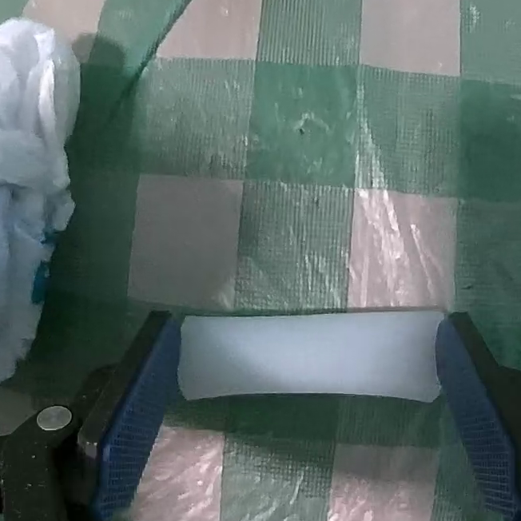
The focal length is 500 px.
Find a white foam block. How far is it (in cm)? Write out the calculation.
Position in the image: (341, 353)
Edges: (311, 315), (311, 393)
Size in the image = 393 - 315 = 78 px
Real size ~ 2.0 cm
Depth = focal length * real size / size in the image = 500 * 2.0 / 78 = 12.8 cm
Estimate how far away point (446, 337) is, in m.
0.111
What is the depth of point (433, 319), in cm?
12.3
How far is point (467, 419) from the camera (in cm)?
9.0
